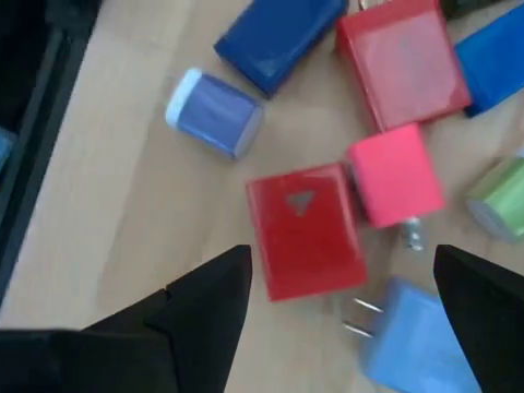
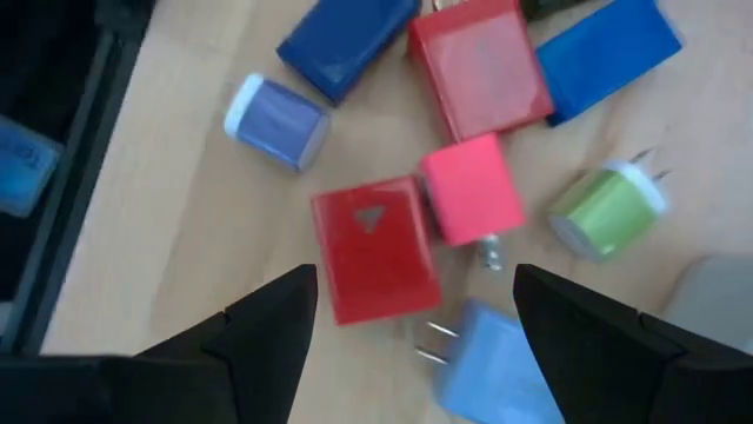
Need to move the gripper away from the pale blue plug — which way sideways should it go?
left
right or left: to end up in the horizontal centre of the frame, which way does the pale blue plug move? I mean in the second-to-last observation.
left
